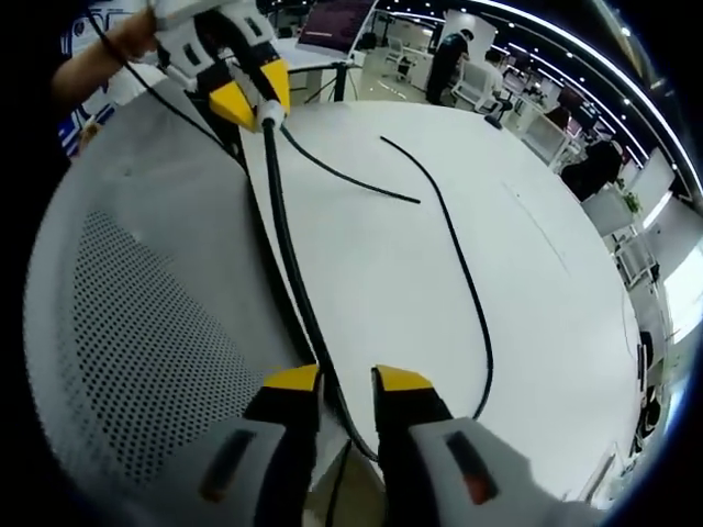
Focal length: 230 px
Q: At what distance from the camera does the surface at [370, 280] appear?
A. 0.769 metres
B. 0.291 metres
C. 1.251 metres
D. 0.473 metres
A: B
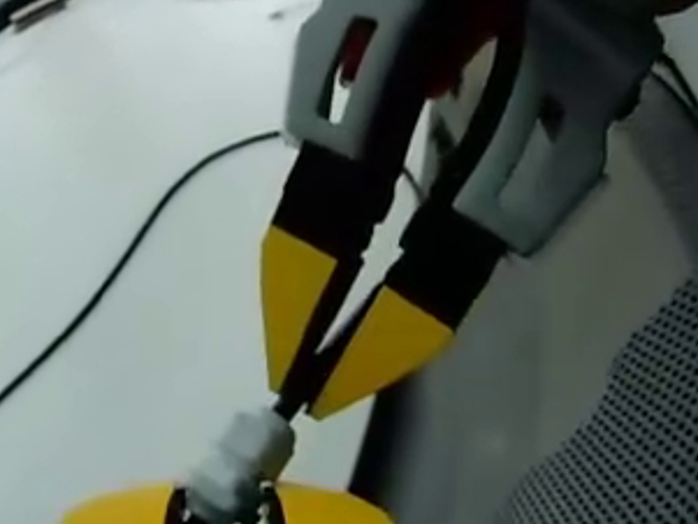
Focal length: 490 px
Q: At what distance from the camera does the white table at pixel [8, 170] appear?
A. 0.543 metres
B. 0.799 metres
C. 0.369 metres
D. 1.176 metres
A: A
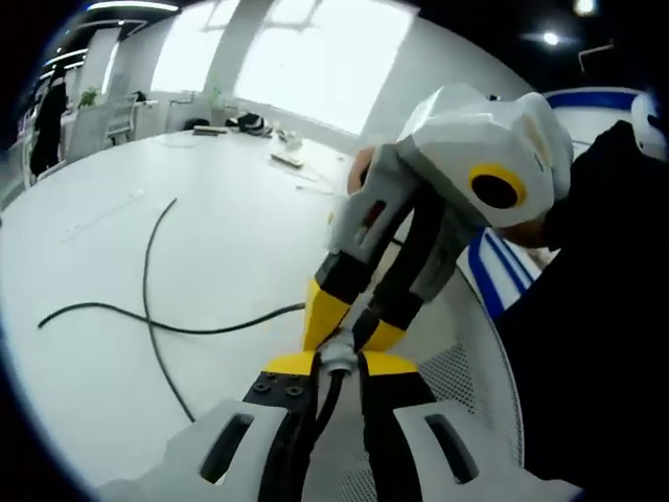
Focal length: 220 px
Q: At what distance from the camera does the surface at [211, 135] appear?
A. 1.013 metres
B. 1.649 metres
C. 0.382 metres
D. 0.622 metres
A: A
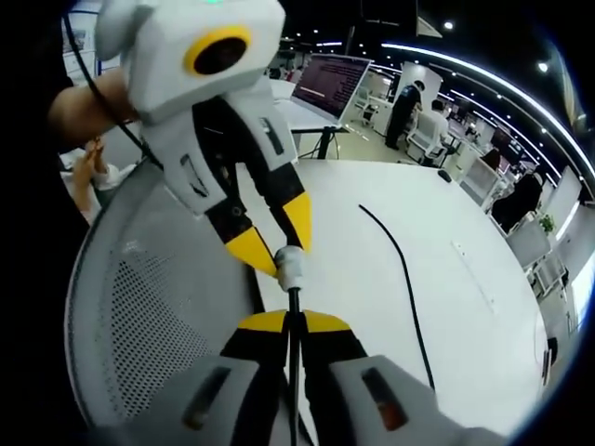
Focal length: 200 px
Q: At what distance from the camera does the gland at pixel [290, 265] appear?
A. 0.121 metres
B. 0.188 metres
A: A
